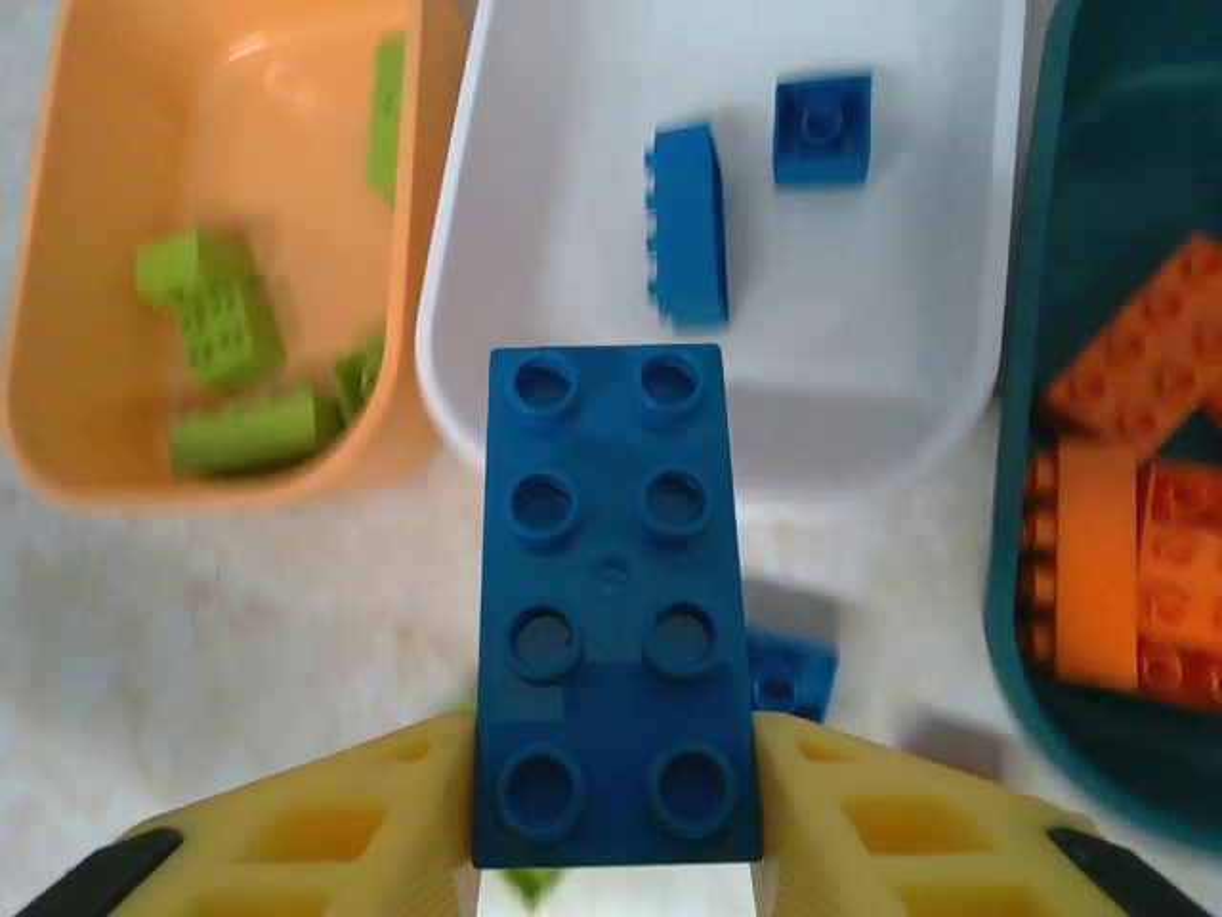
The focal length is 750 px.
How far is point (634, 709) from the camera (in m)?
0.084
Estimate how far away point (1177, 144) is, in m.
0.240
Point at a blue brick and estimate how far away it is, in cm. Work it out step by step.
Pixel: (613, 734)
Opposite edges: (604, 349), (618, 865)
Size in the image = √((618 − 604)² + (865 − 349)²) = 516 px
Physical size ≈ 6.0 cm
Distance from the camera = focal length × physical size ÷ size in the image = 750 × 6.0 ÷ 516 = 8.7 cm
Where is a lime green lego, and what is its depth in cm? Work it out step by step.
Pixel: (277, 430)
Opposite edges: (172, 457), (339, 415)
Size in the image = √((339 − 172)² + (457 − 415)²) = 172 px
Physical size ≈ 6.7 cm
Distance from the camera = focal length × physical size ÷ size in the image = 750 × 6.7 ÷ 172 = 29.2 cm
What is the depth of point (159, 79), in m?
0.331
